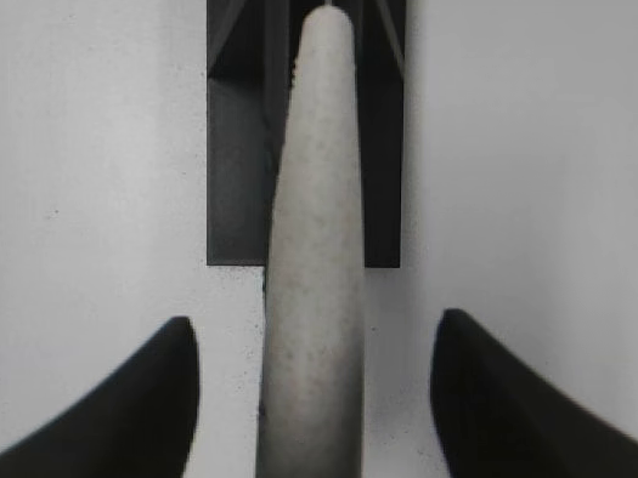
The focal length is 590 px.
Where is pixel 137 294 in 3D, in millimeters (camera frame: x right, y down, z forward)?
(-73, 22, 242)

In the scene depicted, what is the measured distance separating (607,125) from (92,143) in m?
0.208

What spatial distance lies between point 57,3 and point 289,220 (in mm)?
180

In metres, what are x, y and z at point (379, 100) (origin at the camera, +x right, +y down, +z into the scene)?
(0.024, -0.055, 0.236)

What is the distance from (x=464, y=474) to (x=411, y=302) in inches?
5.78

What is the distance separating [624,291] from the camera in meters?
0.251

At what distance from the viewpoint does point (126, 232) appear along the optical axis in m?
0.240

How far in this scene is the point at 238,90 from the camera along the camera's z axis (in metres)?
0.233

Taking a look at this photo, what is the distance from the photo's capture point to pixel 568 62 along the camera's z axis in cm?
24.3

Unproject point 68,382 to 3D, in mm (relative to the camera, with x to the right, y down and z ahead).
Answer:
(-101, 58, 243)

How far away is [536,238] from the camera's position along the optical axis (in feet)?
0.814

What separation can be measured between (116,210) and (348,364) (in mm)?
163

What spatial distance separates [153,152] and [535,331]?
17.3 centimetres

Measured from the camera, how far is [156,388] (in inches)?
3.57

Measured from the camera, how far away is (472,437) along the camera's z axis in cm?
9.7

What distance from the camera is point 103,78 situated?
0.235 meters

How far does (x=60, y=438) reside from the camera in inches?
3.01

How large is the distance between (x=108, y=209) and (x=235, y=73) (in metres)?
0.074
